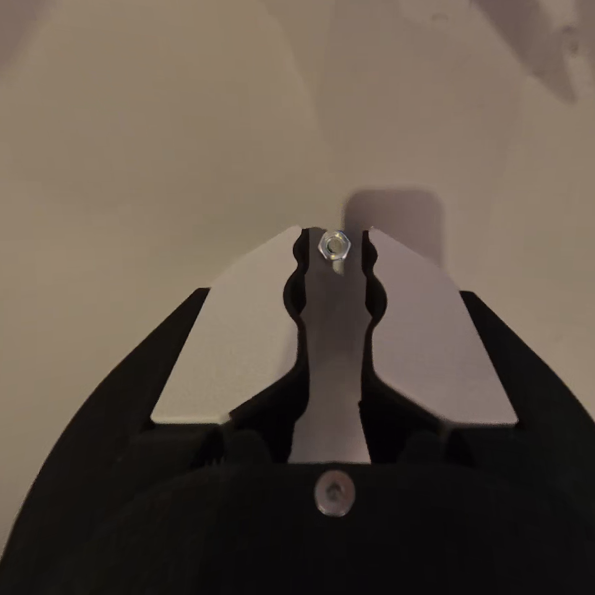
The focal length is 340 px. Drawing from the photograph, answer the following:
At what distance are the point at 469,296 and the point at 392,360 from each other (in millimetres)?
33

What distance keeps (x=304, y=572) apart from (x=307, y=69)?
0.183 metres

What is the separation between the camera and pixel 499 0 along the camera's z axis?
14.3 centimetres

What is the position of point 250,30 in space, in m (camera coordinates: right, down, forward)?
(-0.023, -0.134, 0.157)

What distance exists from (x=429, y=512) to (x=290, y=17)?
0.201 metres

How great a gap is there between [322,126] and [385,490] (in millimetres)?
154

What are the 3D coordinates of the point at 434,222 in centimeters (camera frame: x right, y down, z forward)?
(6.8, -3.7, 15.4)

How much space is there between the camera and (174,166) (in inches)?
6.51

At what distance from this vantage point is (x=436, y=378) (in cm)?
6.9

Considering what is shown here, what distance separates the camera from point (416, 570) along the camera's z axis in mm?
45

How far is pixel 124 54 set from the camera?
0.538 ft

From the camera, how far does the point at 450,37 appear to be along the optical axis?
0.482 feet

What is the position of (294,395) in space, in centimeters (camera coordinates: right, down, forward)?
(0.0, 2.0, 7.5)

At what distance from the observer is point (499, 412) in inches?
2.46

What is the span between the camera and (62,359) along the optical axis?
176mm

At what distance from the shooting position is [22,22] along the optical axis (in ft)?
0.550

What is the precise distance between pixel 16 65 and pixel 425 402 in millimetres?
233
